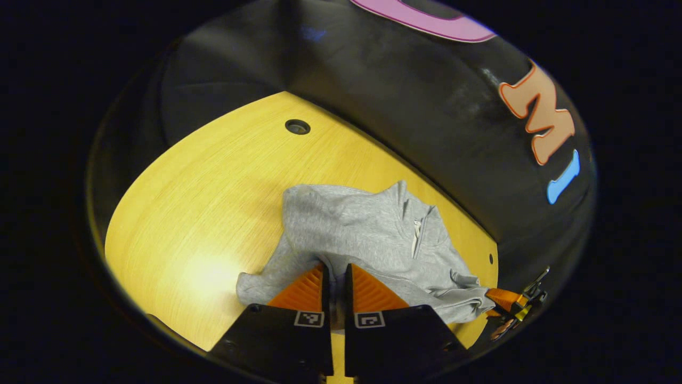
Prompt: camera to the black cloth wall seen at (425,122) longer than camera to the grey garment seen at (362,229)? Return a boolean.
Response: true

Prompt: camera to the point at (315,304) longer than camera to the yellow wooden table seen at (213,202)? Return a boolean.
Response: false

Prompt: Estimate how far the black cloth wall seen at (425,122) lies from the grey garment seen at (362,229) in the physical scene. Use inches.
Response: 10 inches

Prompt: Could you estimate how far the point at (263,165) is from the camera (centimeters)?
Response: 24 centimeters

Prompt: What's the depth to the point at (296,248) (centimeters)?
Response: 18 centimeters

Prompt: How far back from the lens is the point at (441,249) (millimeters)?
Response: 278 millimeters

